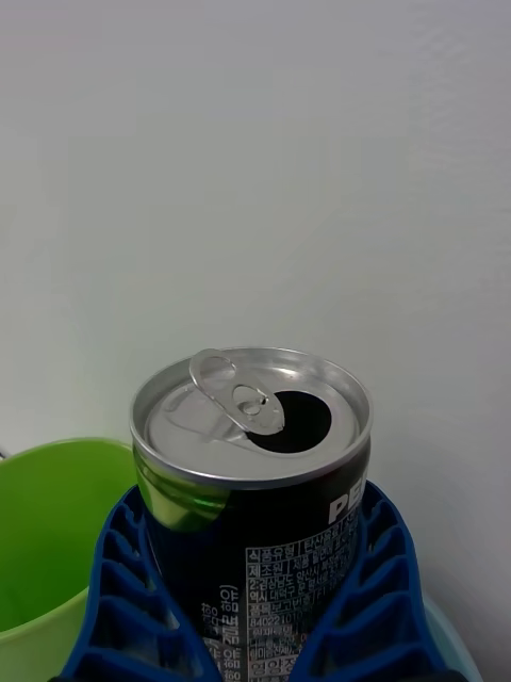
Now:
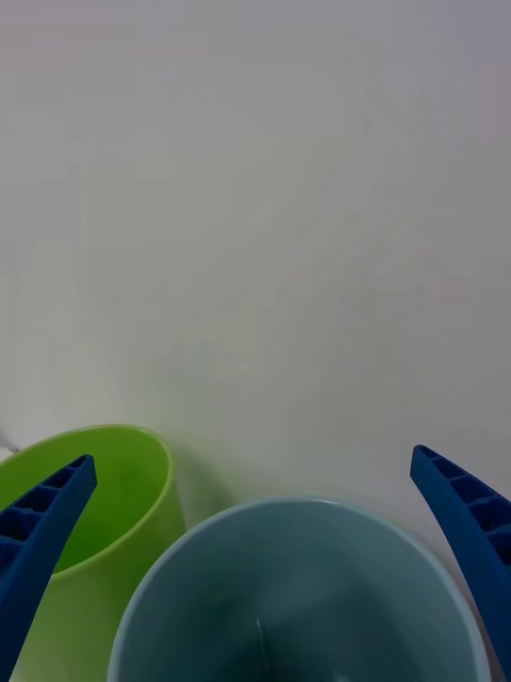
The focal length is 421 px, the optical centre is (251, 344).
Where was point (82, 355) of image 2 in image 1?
[60, 359]
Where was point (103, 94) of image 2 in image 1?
[81, 76]
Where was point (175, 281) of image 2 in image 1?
[161, 292]
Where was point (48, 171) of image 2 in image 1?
[20, 159]
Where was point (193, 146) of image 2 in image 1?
[184, 144]
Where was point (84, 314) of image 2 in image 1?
[62, 317]
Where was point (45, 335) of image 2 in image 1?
[20, 334]
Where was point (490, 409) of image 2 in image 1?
out of view
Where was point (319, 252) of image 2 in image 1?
[327, 273]
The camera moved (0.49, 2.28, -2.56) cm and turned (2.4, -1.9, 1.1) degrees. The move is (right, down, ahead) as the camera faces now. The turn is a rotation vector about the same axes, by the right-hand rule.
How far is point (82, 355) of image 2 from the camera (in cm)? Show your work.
Match in image 1: (60, 359)
Lens distortion: small
Corrected for the turn = (60, 359) rotated by (-2.4, 1.9, -1.1) degrees = (77, 380)
Shift in y = 380 - 355 = 25 px
Pixels from centre = 380 - 344 = 36 px
Depth = (focal length · move down - pixels from centre · move ahead) / shift = (421 · 2.28 - 36 · (-2.56)) / 25 = (959.88 - (-92.16)) / 25 = 1052.04 / 25 = 42.1 cm
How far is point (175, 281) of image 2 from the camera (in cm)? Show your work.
Match in image 1: (161, 292)
Lens distortion: small
Corrected for the turn = (161, 292) rotated by (-2.4, 1.9, -1.1) degrees = (175, 312)
Shift in y = 312 - 281 = 31 px
Pixels from centre = 312 - 344 = -32 px
Depth = (focal length · move down - pixels from centre · move ahead) / shift = (421 · 2.28 - (-32) · (-2.56)) / 31 = (959.88 - 81.92) / 31 = 877.96 / 31 = 28.3 cm
